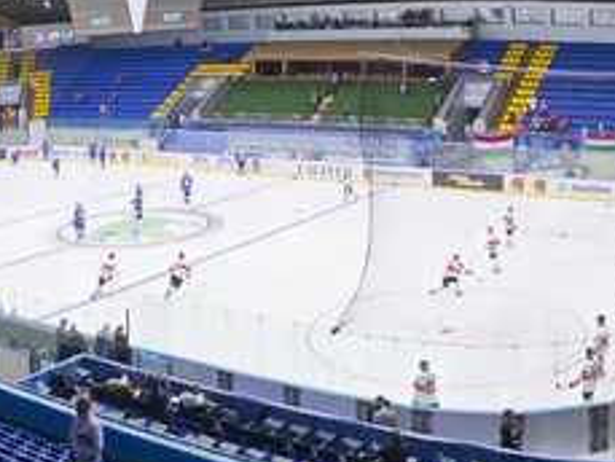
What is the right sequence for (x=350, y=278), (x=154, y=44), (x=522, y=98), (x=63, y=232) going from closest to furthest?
(x=350, y=278) < (x=63, y=232) < (x=522, y=98) < (x=154, y=44)

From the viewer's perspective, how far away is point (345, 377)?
1742 cm

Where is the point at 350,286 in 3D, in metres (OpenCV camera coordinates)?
(0.78, 1.03, 24.10)

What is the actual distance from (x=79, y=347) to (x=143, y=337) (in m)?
1.72

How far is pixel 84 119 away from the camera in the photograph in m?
52.8

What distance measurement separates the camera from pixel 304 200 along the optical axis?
117 ft

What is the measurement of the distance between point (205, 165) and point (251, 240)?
48.7 ft

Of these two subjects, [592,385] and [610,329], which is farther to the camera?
[610,329]

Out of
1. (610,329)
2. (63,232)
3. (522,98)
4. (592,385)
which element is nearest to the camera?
(592,385)

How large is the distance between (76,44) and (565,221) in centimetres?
3523

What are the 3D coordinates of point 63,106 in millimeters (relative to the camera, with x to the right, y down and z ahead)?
(-10754, -5514, 55959)

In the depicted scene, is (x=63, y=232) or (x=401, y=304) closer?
(x=401, y=304)

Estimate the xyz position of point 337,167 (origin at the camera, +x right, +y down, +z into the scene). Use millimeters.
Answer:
(879, -1931, 39781)

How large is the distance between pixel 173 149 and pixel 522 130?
11.9 metres

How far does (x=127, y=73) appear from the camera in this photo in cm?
5670

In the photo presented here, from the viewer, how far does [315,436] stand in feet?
48.9

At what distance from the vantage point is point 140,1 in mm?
23391

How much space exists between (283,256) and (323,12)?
28305 millimetres

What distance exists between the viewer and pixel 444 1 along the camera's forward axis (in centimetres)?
5071

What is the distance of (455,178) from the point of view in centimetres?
3690

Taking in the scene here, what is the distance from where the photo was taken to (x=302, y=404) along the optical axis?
16885mm

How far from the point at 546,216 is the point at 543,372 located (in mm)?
14382

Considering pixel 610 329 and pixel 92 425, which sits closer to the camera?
pixel 92 425
